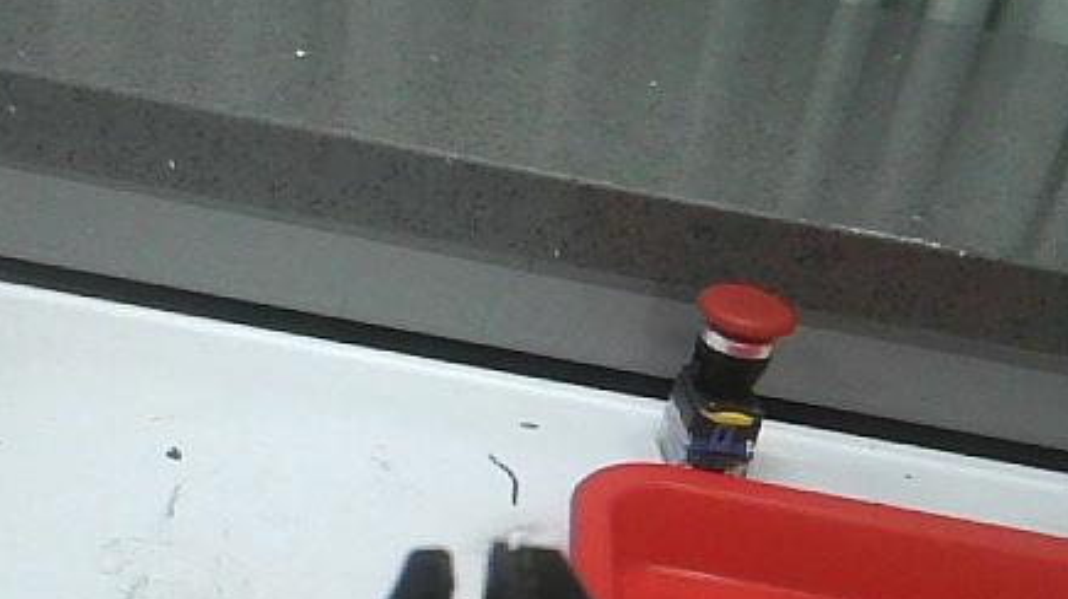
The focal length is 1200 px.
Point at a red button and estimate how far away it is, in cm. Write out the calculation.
Position in the image: (742, 310)
Edge pixels: (697, 301), (795, 326)
Span in pixels = √((795 − 697)² + (326 − 301)²) = 101 px
Physical span ≈ 3.8 cm
Depth = focal length × physical span / span in pixels = 1200 × 3.8 / 101 = 45.1 cm
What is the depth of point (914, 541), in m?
0.424
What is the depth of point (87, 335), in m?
0.513
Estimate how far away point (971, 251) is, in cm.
51.0
